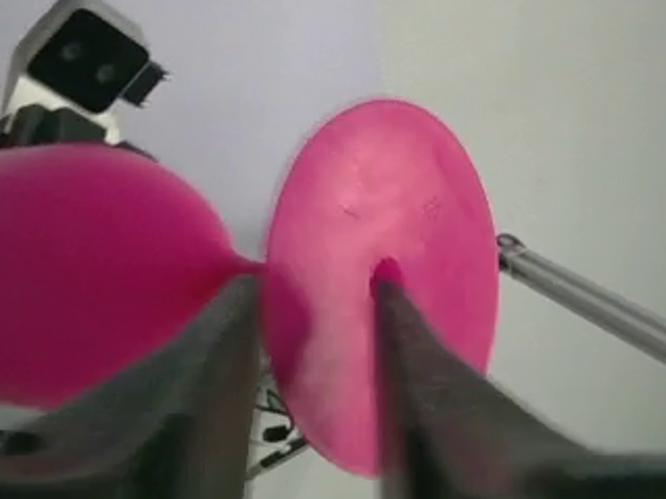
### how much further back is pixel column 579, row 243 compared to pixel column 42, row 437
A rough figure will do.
Approximately 113 centimetres.

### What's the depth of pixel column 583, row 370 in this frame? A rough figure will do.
Approximately 122 centimetres.

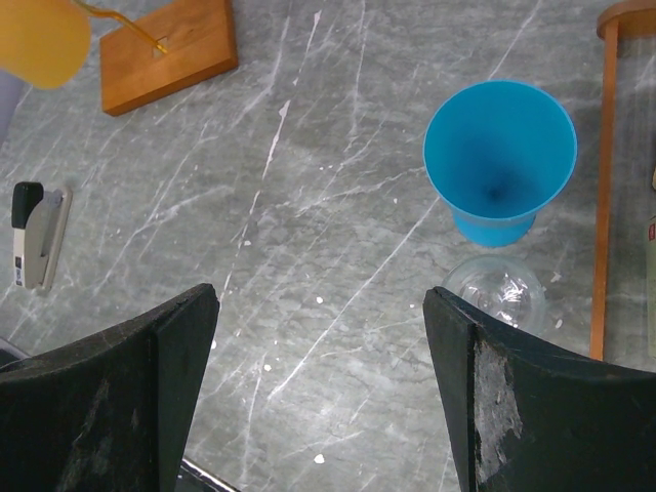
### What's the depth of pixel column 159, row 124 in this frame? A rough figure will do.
Approximately 54 centimetres.

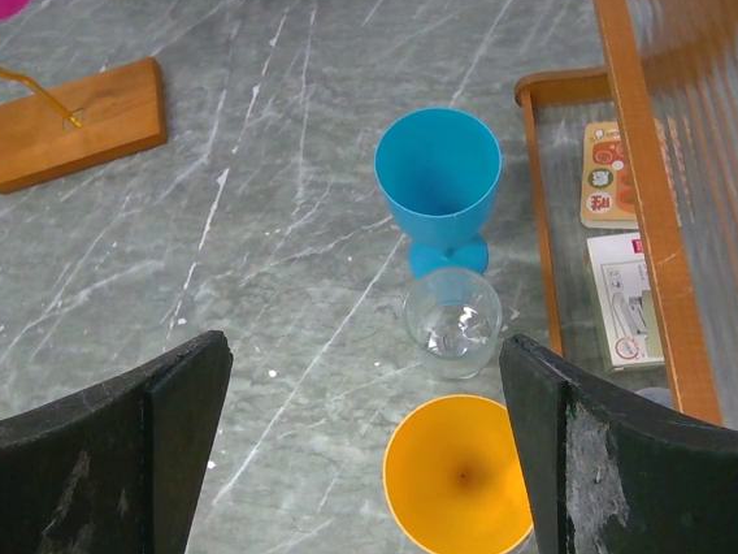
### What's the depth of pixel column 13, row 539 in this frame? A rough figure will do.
Approximately 6 centimetres.

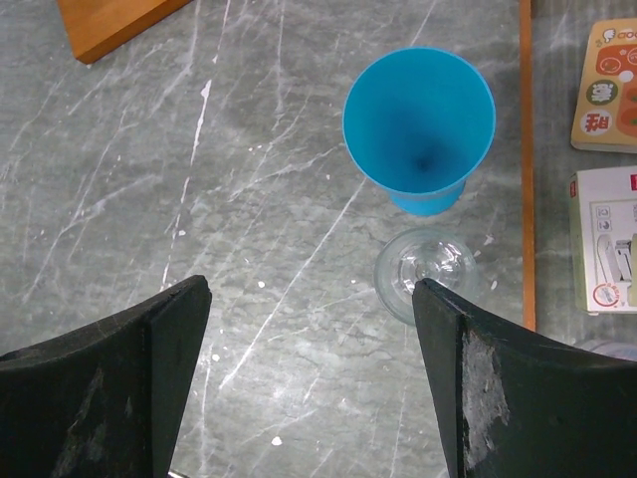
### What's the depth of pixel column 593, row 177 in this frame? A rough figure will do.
Approximately 30 centimetres.

